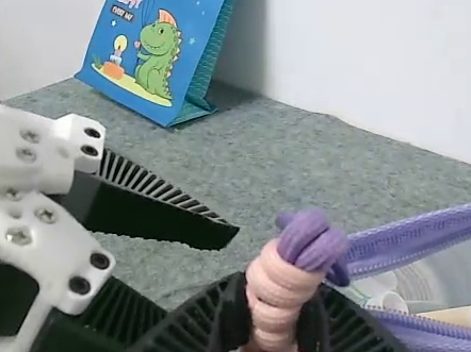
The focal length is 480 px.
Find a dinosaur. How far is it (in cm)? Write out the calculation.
Pixel: (161, 36)
Edge pixels: (151, 93), (165, 11)
Size in pixels = √((165 - 151)² + (93 - 11)²) = 83 px
Actual size ≈ 10.0 cm
Depth = focal length · actual size / size in pixels = 480 · 10.0 / 83 = 57.8 cm
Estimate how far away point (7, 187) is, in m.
0.12
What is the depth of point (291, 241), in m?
0.11
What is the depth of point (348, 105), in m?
0.59
